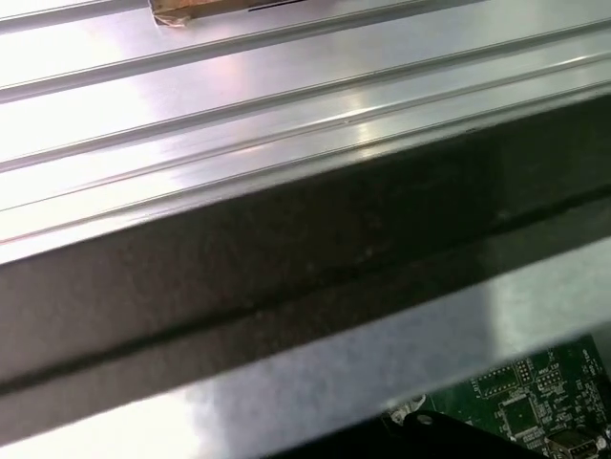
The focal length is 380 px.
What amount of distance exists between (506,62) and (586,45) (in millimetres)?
55

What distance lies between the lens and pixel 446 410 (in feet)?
0.580

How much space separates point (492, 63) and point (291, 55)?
0.121 m

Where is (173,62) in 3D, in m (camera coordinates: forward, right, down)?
(0.207, -0.072, -0.094)

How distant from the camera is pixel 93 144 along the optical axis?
197 mm

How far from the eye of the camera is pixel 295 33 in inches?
8.53

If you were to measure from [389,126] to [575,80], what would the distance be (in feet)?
0.407

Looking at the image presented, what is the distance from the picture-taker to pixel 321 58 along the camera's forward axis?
216 millimetres

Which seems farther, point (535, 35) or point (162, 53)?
point (535, 35)

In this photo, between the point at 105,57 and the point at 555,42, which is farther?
the point at 555,42

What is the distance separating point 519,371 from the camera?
181 millimetres

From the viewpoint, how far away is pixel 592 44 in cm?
23.3

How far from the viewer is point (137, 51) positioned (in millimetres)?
205

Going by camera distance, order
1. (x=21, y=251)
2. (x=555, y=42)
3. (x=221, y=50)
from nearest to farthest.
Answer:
(x=21, y=251), (x=221, y=50), (x=555, y=42)

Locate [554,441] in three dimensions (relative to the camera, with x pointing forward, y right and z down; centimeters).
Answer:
(17.4, 11.6, 9.6)

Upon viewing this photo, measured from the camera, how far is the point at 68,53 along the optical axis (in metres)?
0.201

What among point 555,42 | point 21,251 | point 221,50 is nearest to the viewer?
point 21,251

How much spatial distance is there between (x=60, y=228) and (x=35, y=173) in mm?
31

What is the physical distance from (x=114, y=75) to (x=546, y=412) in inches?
10.96

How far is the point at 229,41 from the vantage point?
0.212 meters

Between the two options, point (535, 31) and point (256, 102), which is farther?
point (535, 31)

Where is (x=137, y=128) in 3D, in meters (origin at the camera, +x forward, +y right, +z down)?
(0.200, -0.088, -0.056)

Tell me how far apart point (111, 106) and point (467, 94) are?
0.201 metres
